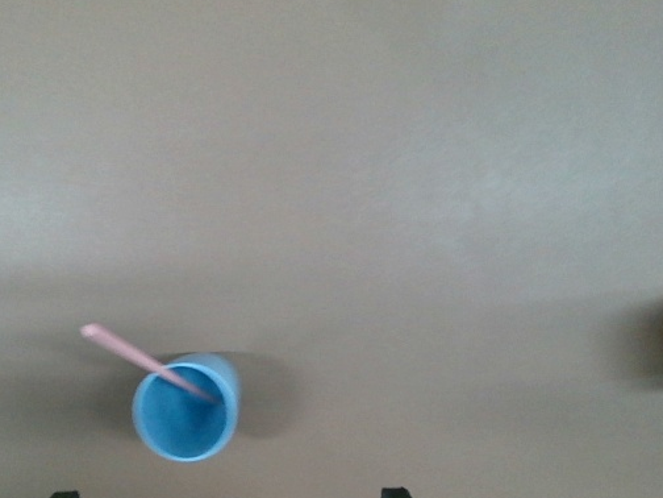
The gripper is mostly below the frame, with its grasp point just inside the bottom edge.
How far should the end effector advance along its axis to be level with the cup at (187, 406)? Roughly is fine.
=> 326mm
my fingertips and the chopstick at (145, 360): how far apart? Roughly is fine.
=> 233mm
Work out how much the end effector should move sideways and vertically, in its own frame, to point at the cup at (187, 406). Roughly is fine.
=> Left 63mm and down 73mm
